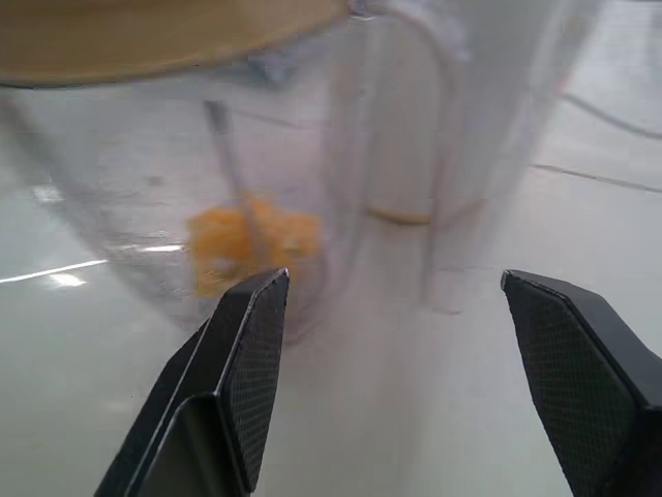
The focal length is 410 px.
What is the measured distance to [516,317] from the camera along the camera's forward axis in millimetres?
94

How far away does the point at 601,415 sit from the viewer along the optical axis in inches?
2.49

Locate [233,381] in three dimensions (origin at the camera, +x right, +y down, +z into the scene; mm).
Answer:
(-14, 20, 62)

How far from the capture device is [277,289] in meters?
0.092

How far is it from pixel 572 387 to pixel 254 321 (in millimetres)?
57

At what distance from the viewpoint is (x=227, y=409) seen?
0.195 ft

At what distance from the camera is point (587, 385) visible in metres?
0.067

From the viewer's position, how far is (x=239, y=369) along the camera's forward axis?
0.064m

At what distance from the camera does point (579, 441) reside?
0.226ft

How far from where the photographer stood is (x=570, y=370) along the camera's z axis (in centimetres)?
7.1

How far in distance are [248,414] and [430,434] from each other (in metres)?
0.126

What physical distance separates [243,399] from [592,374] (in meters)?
0.056

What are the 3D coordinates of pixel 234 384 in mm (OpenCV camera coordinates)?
(-14, 21, 62)

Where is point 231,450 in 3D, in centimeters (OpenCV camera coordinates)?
(-1.4, 3.1, 6.2)

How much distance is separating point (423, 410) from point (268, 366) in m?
0.121

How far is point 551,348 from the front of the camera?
0.255ft
